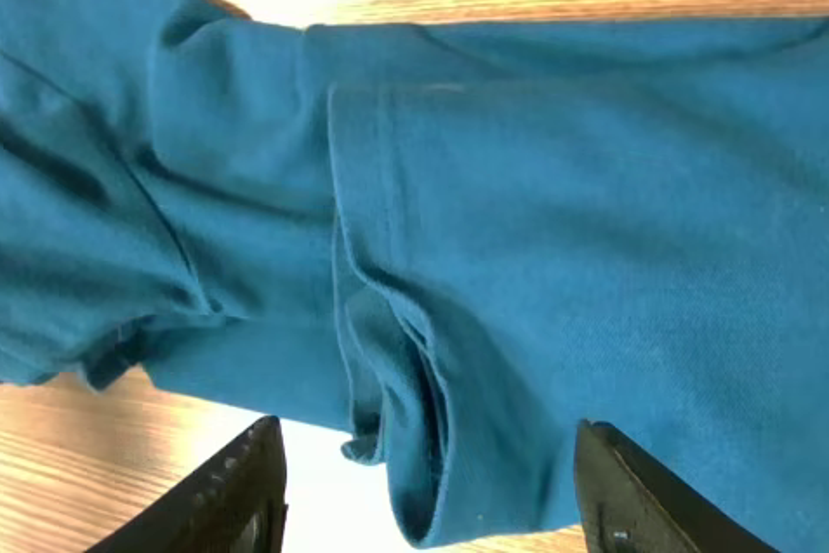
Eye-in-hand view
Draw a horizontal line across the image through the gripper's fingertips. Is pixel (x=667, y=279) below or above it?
above
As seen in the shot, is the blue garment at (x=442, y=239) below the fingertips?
no
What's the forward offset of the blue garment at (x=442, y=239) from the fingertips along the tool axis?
11.2 centimetres
